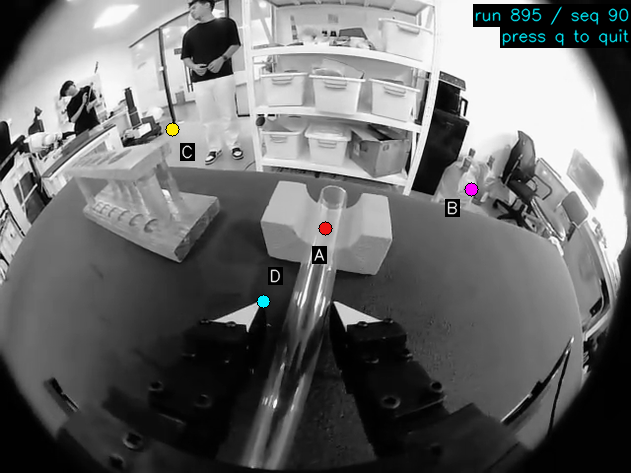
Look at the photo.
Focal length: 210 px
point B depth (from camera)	101.9cm.
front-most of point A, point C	Point A.
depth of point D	12.5cm.
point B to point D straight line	147.8cm.
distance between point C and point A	413.0cm.
